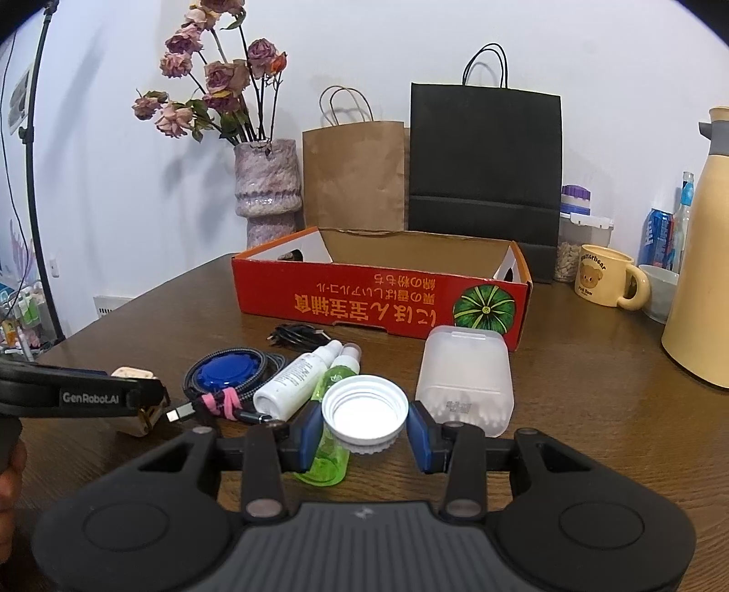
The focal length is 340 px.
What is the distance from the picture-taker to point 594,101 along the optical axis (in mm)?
434

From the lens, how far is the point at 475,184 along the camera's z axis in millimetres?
486

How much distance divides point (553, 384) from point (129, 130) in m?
1.158

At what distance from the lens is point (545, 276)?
1.668 feet

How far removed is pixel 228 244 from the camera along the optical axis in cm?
77.5

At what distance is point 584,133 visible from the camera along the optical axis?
474 mm

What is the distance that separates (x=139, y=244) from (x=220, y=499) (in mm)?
993

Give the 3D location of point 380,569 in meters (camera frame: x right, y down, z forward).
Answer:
(0.002, 0.036, 0.041)

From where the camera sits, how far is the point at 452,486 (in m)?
0.065

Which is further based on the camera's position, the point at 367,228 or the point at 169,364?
the point at 367,228

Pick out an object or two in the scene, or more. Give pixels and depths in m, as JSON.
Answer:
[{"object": "white ribbed plastic screw lid", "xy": [364, 416], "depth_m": 0.142}]

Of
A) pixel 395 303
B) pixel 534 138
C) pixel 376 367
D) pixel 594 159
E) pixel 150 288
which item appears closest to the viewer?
pixel 376 367

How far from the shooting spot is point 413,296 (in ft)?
1.044

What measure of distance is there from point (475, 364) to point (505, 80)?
22.72 inches

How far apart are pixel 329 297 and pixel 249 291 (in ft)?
0.349

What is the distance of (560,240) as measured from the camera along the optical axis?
49.4 cm

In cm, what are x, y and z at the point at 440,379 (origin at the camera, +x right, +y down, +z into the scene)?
(4.8, 3.2, 21.2)

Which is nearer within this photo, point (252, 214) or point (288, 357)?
point (288, 357)
